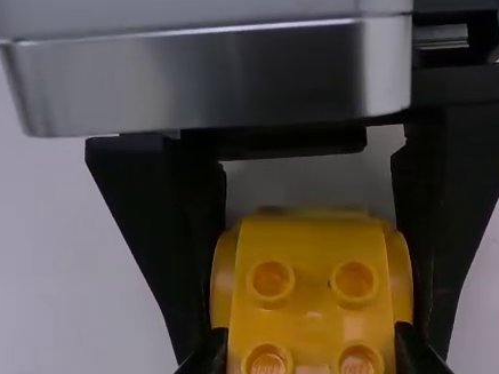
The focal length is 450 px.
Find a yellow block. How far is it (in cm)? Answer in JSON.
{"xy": [312, 285], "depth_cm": 9.2}
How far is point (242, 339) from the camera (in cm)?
8.5
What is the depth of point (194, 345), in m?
0.113
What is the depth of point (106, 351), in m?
0.142
